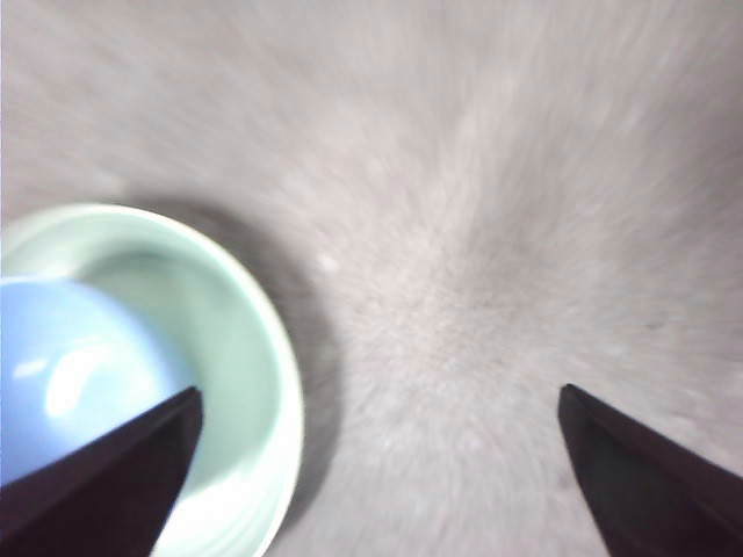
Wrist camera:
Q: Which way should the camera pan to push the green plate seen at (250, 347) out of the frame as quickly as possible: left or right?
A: right
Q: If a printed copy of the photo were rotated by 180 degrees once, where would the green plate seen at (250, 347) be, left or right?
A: right
